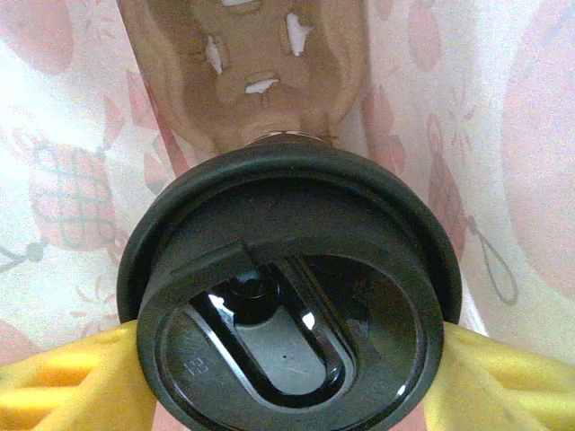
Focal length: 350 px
Question: From the spot at pixel [346, 272], how far is the takeout coffee located at [289, 296]?
Answer: ~13 mm.

Question: From the spot at pixel [548, 83], how far is the spot at pixel [454, 396]?
Answer: ~66 mm.

Question: From the spot at pixel [287, 333], how far is the spot at pixel [407, 228]?
Answer: ~36 mm.

Question: From the spot at pixel [193, 362], how far is the spot at pixel [421, 141]?
Answer: ~122 mm.

Question: What distance separates the takeout coffee located at [289, 296] from the camera?
Answer: ~74 mm.

